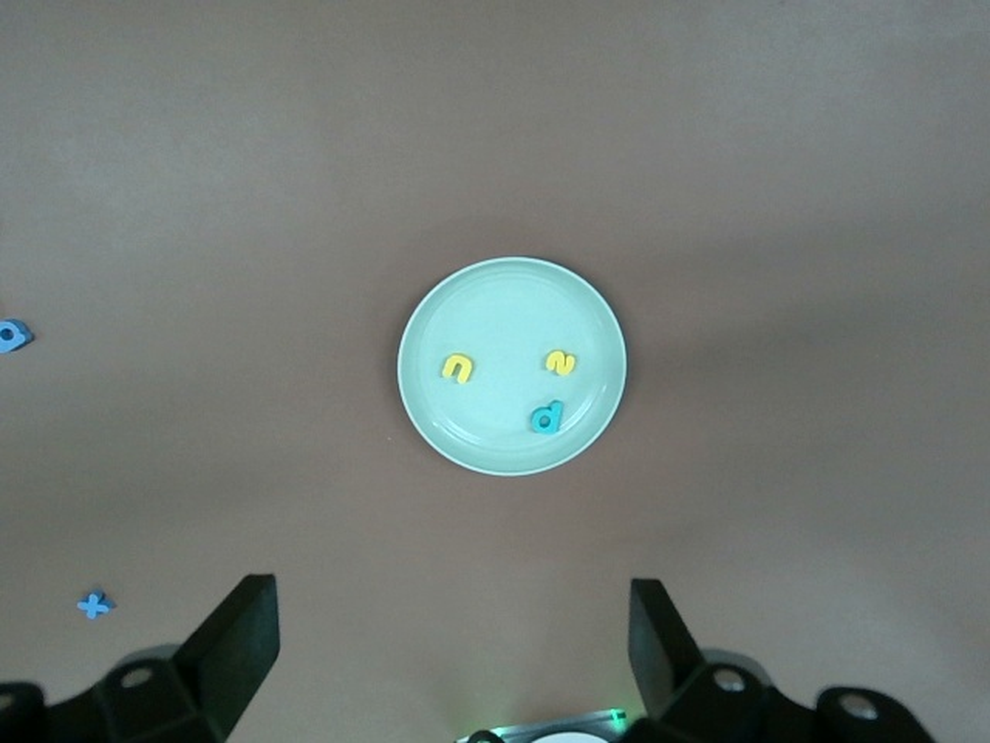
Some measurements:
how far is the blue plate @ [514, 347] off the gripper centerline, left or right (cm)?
Right by 2.8 centimeters
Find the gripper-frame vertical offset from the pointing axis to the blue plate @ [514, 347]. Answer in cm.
Up by 4.0 centimeters
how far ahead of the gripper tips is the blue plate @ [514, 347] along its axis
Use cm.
About 37.8 centimeters
